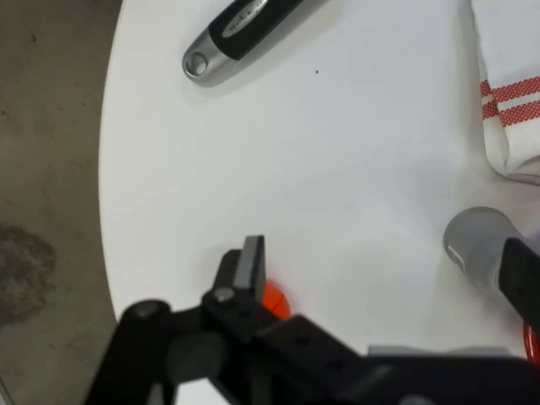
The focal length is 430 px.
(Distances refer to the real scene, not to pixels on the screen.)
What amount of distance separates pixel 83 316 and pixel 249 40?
1.312m

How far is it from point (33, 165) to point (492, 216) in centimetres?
128.7

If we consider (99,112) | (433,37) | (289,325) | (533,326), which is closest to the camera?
(289,325)

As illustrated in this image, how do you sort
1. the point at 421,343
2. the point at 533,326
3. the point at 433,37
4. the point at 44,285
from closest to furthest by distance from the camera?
the point at 533,326 → the point at 433,37 → the point at 421,343 → the point at 44,285

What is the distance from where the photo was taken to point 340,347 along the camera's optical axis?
0.293 ft

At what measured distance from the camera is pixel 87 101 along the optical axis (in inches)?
46.62

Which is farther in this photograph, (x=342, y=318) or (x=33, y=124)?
(x=33, y=124)

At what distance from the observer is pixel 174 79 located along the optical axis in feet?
1.044

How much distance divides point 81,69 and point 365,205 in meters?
1.081

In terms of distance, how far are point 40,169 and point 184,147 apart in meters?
1.108

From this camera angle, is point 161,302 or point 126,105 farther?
point 126,105

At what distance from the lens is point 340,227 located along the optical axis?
31.3 cm

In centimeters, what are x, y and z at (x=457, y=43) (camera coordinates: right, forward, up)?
(12.0, 27.0, 10.2)

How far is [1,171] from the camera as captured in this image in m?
1.296

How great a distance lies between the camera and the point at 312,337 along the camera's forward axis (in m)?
0.092

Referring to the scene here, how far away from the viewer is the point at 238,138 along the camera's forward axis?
316 millimetres

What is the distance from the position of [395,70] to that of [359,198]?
90mm

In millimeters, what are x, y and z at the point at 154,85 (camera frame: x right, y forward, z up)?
(-84, 323, 86)

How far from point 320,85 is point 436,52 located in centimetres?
7.8

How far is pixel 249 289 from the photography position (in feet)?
0.405

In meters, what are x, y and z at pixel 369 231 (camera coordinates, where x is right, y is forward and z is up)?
(0.072, 0.309, -0.021)

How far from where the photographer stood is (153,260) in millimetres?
354

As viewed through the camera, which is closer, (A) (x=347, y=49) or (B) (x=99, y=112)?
(A) (x=347, y=49)
